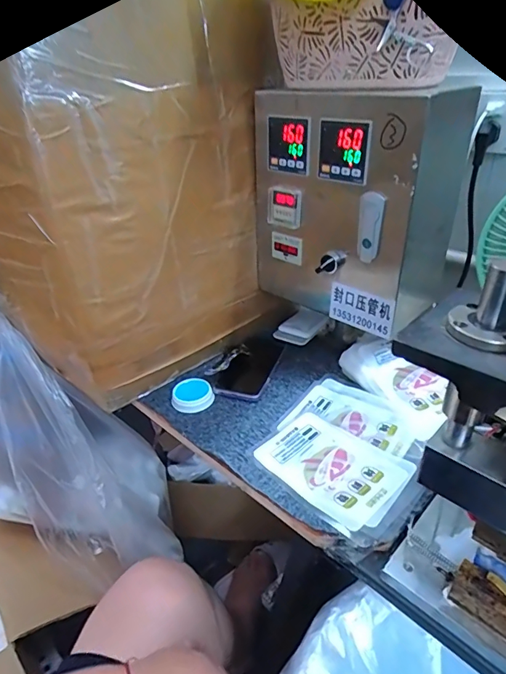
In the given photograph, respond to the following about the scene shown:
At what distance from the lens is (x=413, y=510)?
1.576ft

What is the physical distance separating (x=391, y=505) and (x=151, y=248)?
429mm

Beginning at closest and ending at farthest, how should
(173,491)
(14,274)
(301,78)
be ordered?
1. (301,78)
2. (14,274)
3. (173,491)

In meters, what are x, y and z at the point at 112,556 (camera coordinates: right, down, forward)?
(-0.248, 0.388, 0.771)

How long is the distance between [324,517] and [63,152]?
0.491 metres

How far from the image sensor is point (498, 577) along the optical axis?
14.81 inches

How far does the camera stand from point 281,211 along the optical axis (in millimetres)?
618

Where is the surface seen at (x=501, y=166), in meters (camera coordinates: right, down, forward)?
(0.415, -0.286, 0.732)

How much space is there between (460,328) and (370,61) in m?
0.357

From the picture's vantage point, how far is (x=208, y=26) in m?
0.519

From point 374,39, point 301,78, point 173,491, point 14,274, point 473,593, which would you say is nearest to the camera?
point 473,593

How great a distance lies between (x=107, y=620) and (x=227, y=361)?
37.3 cm

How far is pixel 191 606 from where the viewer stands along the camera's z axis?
1.818ft

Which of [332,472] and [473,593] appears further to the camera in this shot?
[332,472]

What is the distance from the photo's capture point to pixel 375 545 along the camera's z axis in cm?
46.2

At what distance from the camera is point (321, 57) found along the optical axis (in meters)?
0.505

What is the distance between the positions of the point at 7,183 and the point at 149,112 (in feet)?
0.694

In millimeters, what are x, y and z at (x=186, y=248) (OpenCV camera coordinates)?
(-93, -123, 607)

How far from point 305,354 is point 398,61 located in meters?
0.422

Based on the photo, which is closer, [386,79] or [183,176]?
[386,79]

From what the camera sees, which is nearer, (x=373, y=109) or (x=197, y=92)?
(x=373, y=109)

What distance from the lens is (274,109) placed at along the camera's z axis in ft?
1.853

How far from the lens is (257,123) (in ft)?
1.930
